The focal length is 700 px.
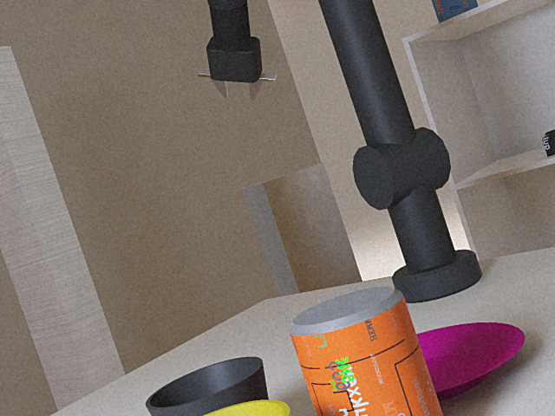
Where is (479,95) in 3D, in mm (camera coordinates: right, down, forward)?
(473, -263, 1647)

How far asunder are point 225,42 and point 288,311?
0.43 meters

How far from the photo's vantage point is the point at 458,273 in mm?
829

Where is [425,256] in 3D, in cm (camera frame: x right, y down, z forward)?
(17.9, 5.8, 85.0)

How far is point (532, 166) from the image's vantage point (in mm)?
1319

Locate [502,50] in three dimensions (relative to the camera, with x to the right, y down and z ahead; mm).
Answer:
(512, -358, 1597)

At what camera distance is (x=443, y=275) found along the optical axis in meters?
0.83

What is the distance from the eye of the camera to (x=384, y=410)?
1.313 ft

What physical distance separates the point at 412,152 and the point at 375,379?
1.574 feet

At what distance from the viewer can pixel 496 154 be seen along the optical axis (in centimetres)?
165.5

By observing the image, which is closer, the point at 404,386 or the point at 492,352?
the point at 404,386

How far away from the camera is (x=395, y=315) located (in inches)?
16.08

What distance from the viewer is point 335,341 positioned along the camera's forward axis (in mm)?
400

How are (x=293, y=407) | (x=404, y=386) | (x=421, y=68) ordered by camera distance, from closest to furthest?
(x=404, y=386) < (x=293, y=407) < (x=421, y=68)

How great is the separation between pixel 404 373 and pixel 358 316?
0.142ft

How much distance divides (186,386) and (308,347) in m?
0.16

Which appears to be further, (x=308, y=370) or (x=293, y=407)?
(x=293, y=407)

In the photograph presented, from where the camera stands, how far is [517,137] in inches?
63.82

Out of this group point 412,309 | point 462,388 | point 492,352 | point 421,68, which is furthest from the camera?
point 421,68

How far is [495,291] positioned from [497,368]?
0.24 m

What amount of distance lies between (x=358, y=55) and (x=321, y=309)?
473 millimetres

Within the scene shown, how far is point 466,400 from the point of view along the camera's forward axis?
0.51m
